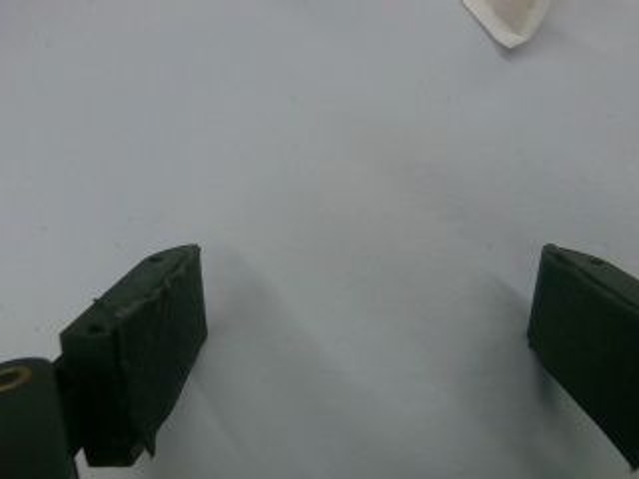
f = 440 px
Question: Which is the far one, the spot at pixel (388, 184) or the loose packet at (506, 22)? Reply in plain English.
Answer: It's the loose packet at (506, 22).

Question: Which is the far one, the spot at pixel (478, 440) or the spot at pixel (366, 212)? Reply in plain English.
Answer: It's the spot at pixel (366, 212).

Question: Which is the far one, the spot at pixel (298, 390) or the spot at pixel (86, 168)? Reply in plain English.
Answer: It's the spot at pixel (86, 168).

Question: What's the range from the camera to the spot at pixel (268, 226)? Reply in plain English.
Answer: I'd say 11.8 centimeters.

Question: Q: distance between the spot at pixel (478, 440) and the loose packet at (506, 22)? Reply in plain English.
Answer: Best guess: 13.7 centimeters.

Question: At what distance from the camera does the spot at pixel (302, 424) appear? Reply in plain English.
Answer: Maybe 10.0 centimeters.

Question: Next, the distance between the spot at pixel (302, 424) and the spot at pixel (86, 168). Reply in plain English.
Answer: Straight line: 9.4 centimeters.

